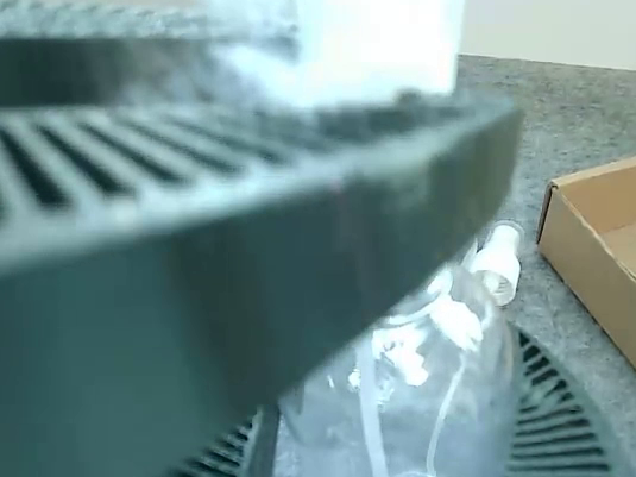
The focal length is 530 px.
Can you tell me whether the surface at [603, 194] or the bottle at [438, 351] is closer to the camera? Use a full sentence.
When the surface at [603, 194] and the bottle at [438, 351] are compared by distance to the camera, the closer is the bottle at [438, 351].
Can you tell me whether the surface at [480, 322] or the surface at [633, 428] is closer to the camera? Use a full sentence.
When the surface at [480, 322] and the surface at [633, 428] are compared by distance to the camera, the closer is the surface at [480, 322].
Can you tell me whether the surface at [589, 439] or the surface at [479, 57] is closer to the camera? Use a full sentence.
When the surface at [589, 439] and the surface at [479, 57] are compared by distance to the camera, the closer is the surface at [589, 439].
